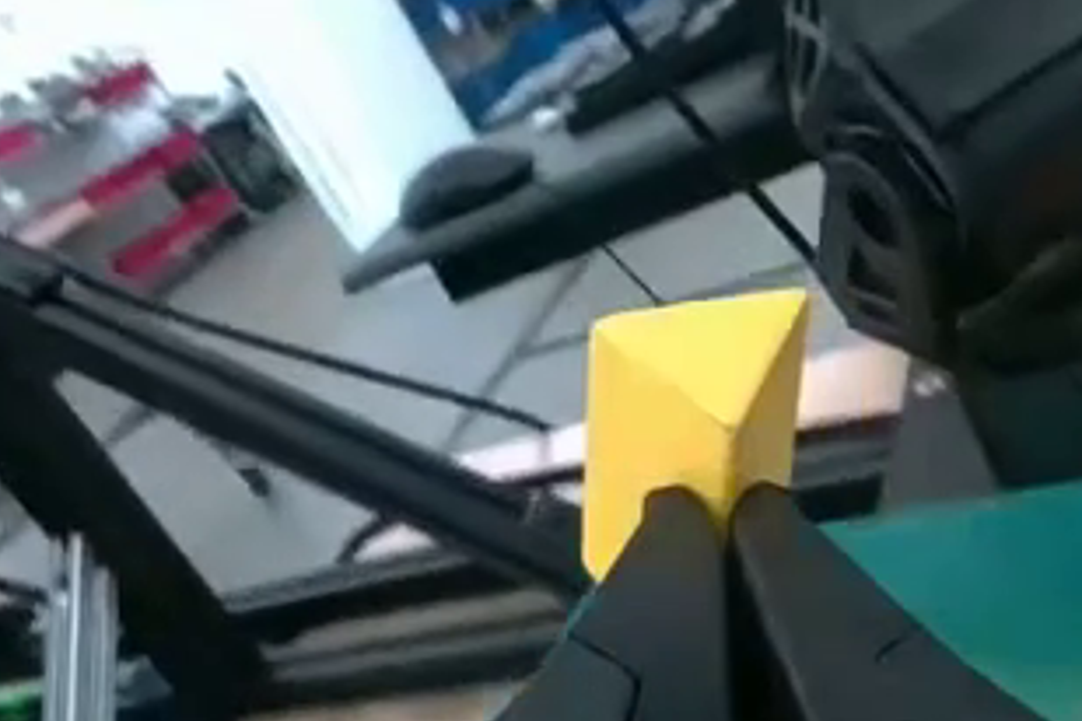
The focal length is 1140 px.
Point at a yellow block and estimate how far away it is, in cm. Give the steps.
Location: (691, 400)
Opposite edges: (588, 431), (794, 436)
Apparent size = sqrt((794 - 588)^2 + (436 - 431)^2) = 206 px
True size: about 2.1 cm
Distance from the camera = focal length * true size / apparent size = 1140 * 2.1 / 206 = 11.6 cm
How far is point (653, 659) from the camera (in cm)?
7.1
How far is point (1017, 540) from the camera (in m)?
0.260
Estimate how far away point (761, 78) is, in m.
0.725
